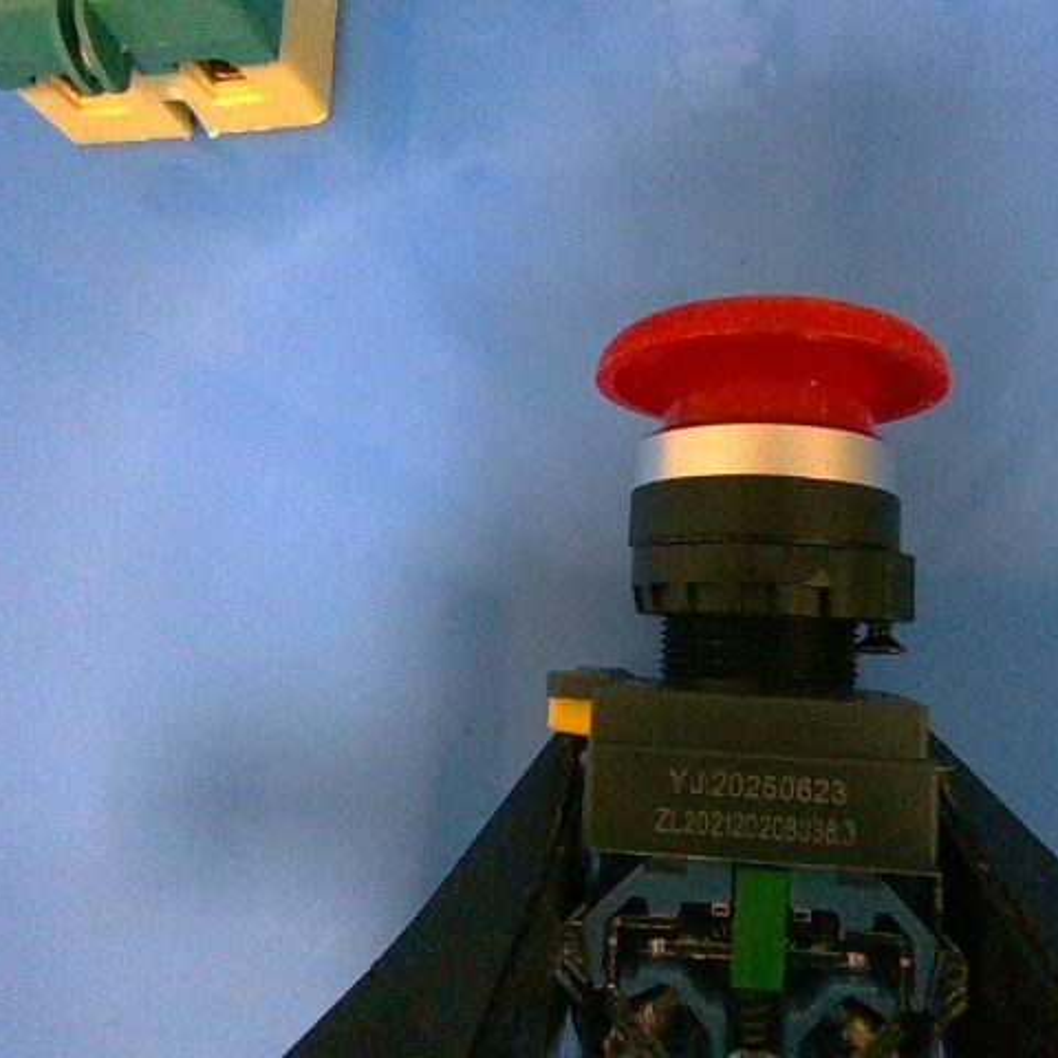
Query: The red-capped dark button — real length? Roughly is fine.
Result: I make the red-capped dark button about 3 centimetres.
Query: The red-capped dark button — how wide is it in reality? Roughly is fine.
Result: I'd estimate 1 centimetre.
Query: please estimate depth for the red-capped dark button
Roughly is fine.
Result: Depth: 8 centimetres.
